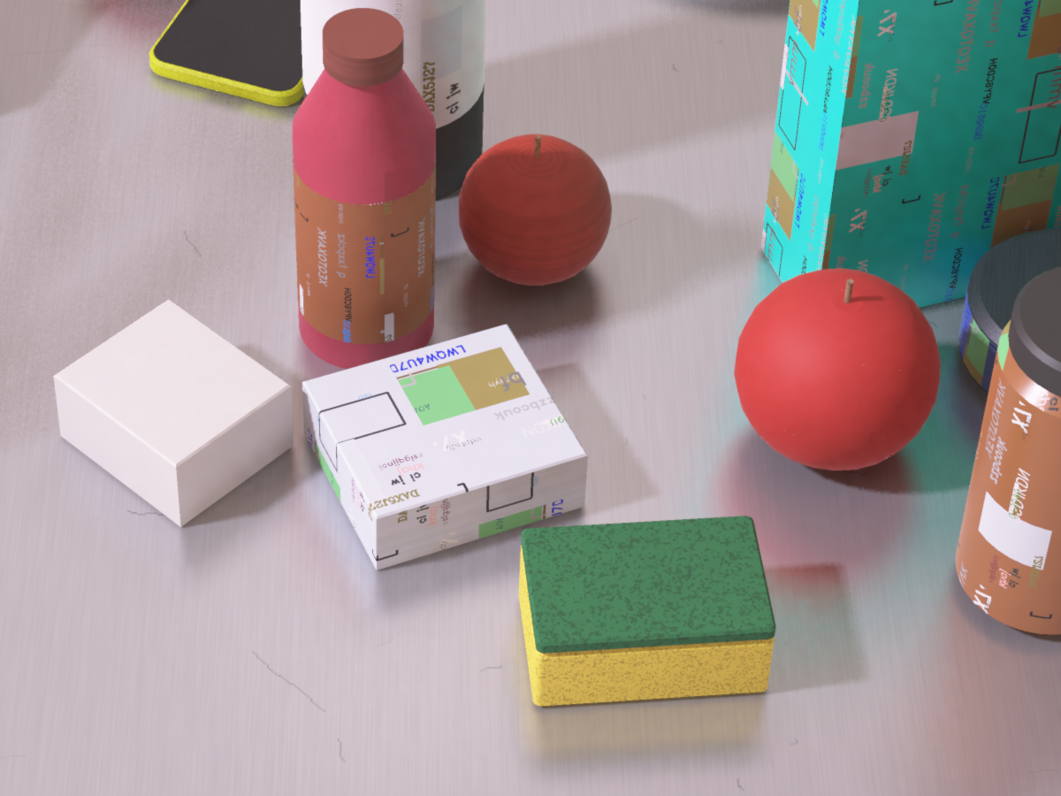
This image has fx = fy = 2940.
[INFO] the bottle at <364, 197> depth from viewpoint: 110 centimeters
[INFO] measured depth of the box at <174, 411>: 110 centimeters
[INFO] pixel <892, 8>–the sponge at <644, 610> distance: 24 centimeters
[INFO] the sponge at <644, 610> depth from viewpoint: 104 centimeters
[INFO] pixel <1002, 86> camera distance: 113 centimeters
